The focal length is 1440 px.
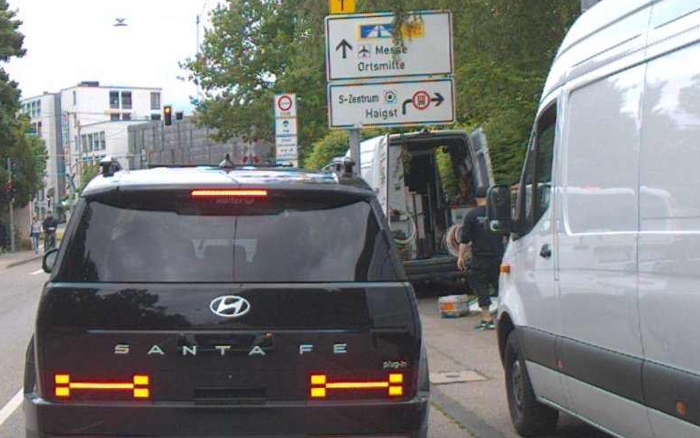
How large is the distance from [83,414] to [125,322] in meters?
0.41

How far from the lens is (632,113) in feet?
23.8

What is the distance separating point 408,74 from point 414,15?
2.95 feet

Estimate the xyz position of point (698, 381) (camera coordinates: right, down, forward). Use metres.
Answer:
(1.49, 0.66, 6.37)

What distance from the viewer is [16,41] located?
58630mm

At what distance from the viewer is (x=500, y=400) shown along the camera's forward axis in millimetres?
11585

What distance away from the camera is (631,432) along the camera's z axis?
7.56 m

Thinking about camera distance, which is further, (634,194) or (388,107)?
(388,107)

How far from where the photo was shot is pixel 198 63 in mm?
62340

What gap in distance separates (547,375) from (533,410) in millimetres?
611

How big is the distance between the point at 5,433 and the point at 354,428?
4.69 meters

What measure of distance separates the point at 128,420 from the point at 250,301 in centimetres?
69

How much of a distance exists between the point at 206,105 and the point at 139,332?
59.2 meters

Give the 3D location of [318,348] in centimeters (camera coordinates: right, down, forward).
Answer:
(-13, 51, 599)

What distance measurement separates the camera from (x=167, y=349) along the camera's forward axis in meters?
5.91

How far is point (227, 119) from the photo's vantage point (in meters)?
65.1

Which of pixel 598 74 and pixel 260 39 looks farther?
pixel 260 39

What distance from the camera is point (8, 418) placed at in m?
10.6

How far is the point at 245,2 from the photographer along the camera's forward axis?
62.5 metres

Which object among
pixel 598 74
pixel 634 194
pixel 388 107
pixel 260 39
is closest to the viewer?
pixel 634 194

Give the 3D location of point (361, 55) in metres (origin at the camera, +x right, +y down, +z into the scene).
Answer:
(0.17, -2.48, 23.05)

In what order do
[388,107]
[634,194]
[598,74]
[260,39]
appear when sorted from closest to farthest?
[634,194], [598,74], [388,107], [260,39]
